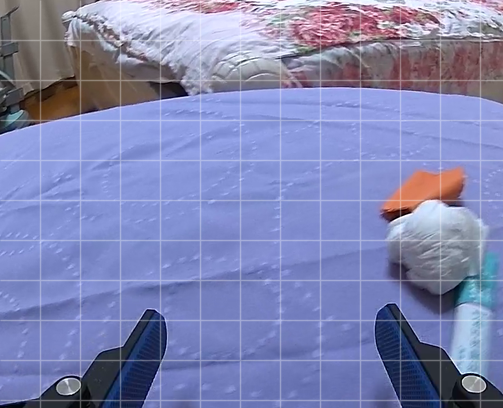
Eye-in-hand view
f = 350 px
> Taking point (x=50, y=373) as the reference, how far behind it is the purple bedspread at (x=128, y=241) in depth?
0.063 meters
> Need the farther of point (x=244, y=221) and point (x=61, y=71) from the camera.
point (x=61, y=71)
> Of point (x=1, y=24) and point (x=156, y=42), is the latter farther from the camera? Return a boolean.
false
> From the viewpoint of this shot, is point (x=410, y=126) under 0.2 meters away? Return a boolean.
false
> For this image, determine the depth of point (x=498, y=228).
0.178 meters
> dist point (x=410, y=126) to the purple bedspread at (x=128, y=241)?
0.237 meters
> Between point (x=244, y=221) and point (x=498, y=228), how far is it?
0.158 meters
